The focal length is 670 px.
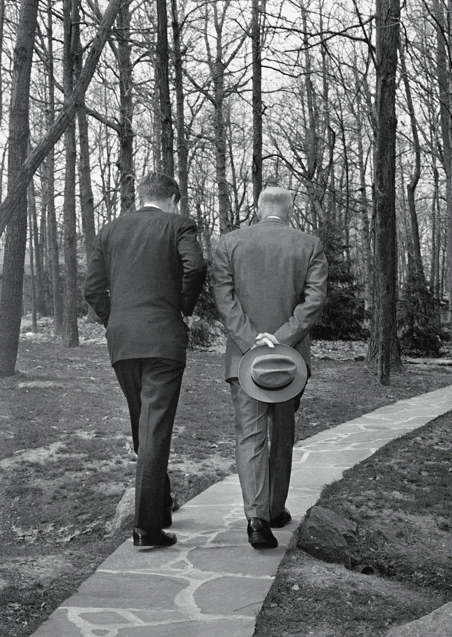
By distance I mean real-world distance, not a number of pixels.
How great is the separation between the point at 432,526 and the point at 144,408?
256cm

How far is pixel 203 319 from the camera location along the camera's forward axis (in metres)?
19.2

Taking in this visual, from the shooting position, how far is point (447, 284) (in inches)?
1960

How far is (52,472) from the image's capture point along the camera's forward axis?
703 centimetres

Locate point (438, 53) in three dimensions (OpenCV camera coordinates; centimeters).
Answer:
(644, -803, 2033)

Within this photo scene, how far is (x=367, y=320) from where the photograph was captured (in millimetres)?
21938

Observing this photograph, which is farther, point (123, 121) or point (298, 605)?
point (123, 121)

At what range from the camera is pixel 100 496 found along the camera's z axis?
250 inches

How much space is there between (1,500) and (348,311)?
1592 cm

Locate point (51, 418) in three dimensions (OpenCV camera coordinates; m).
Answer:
(-2.43, 1.39, 9.31)

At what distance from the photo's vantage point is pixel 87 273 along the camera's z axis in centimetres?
439

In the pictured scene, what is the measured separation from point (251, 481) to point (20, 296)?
945 centimetres

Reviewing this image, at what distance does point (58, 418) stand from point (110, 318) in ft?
18.4

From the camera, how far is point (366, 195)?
3306 cm

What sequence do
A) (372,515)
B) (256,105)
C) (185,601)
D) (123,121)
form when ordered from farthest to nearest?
1. (123,121)
2. (256,105)
3. (372,515)
4. (185,601)

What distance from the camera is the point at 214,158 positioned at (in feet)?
80.6

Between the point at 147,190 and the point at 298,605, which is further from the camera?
the point at 147,190

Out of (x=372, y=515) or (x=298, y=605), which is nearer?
(x=298, y=605)

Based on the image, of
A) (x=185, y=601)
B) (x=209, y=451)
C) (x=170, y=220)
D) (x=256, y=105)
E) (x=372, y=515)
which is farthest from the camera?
(x=256, y=105)

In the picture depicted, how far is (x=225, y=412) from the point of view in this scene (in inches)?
408

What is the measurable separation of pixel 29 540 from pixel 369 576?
9.62 ft

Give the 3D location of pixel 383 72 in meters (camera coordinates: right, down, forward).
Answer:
(2.96, -4.64, 12.64)

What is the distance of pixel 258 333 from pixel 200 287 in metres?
0.46
